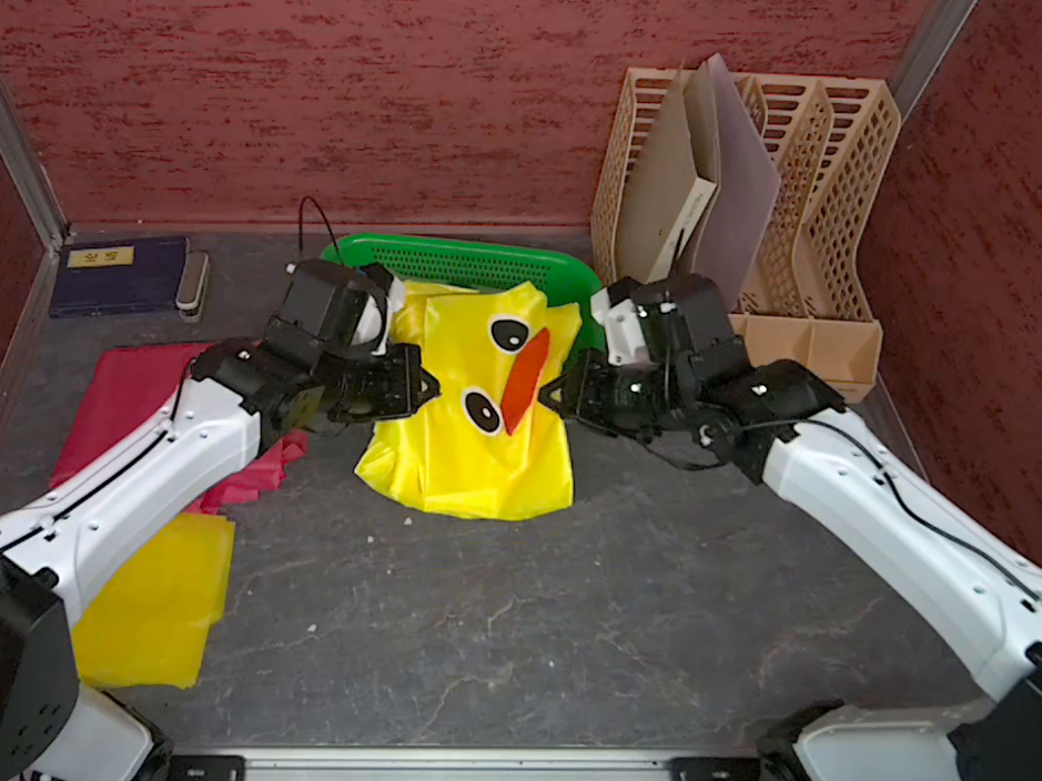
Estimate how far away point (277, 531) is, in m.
0.929
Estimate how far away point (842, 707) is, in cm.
66.6
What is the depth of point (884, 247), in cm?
111.9
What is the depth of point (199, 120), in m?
1.114
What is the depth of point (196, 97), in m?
1.071
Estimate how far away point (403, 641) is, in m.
0.853
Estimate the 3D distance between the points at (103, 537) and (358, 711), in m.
0.454
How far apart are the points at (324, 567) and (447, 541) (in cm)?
14.2
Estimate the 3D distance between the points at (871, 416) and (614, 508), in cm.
39.0
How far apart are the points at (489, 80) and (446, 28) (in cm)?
10.2
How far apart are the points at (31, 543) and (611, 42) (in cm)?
87.6
